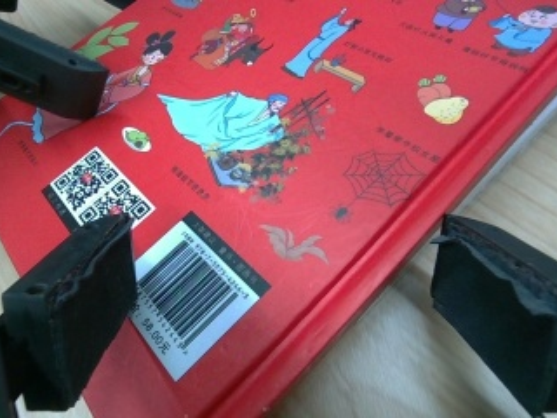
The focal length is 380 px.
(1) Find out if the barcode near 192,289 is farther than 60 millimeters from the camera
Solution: Yes
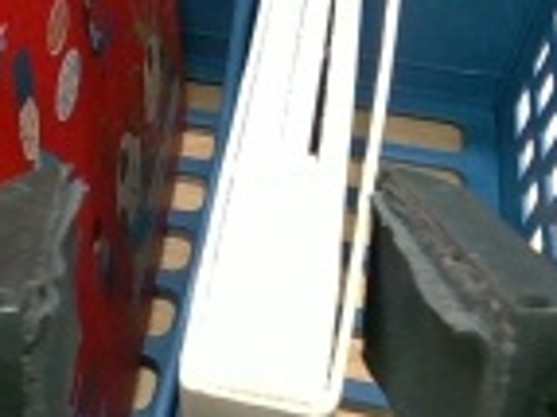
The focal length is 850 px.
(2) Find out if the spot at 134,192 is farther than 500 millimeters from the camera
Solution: No
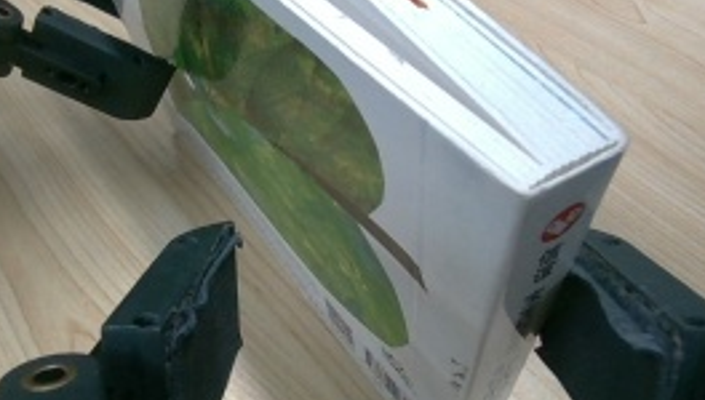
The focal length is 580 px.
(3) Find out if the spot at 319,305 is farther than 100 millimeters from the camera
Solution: Yes
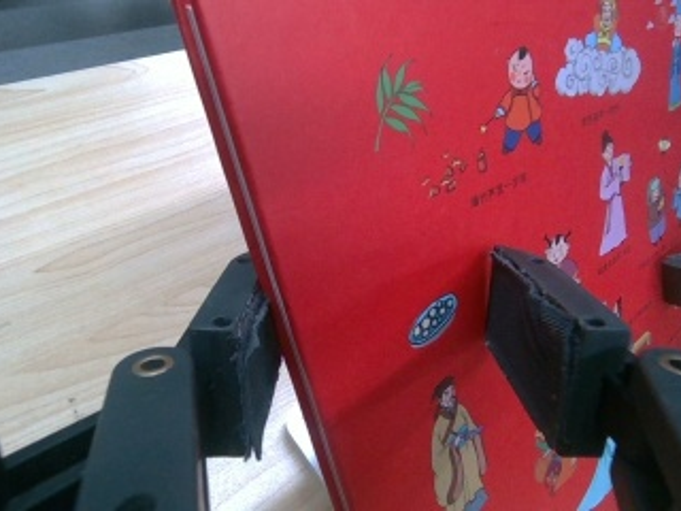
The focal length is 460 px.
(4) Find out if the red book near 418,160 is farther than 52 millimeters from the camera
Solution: Yes
